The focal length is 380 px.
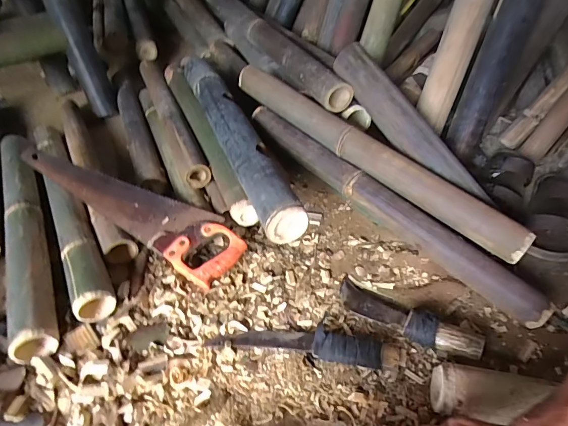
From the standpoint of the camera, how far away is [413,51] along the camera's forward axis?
3.759 feet

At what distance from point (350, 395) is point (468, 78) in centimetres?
70.0

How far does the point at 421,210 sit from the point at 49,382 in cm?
65.2

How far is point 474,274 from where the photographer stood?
61.1cm

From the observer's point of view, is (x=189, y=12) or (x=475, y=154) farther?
(x=189, y=12)

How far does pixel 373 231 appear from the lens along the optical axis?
0.760 m

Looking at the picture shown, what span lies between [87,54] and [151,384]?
3.080ft

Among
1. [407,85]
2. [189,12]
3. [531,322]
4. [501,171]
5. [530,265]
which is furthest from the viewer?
[189,12]

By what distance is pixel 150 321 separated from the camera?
24.64 inches

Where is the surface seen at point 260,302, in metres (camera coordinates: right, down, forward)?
(-0.041, 0.153, 0.645)

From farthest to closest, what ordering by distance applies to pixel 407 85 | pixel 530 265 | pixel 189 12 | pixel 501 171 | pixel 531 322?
pixel 189 12 → pixel 407 85 → pixel 501 171 → pixel 530 265 → pixel 531 322

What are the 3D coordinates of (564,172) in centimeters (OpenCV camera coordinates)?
(61.9, -9.0, 82.9)

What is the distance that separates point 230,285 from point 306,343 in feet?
0.584

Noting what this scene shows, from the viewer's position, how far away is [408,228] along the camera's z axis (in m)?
0.668

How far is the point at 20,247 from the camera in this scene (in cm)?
66.6

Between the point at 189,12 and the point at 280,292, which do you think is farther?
the point at 189,12

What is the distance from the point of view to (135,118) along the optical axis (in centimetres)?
100.7

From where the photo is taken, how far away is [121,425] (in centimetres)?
50.7

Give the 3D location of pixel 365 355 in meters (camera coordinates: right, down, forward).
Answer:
(0.120, 0.209, 0.552)

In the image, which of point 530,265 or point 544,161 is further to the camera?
point 544,161

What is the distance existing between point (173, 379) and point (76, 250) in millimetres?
286

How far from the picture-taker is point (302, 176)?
89.1cm

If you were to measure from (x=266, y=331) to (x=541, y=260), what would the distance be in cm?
51.5
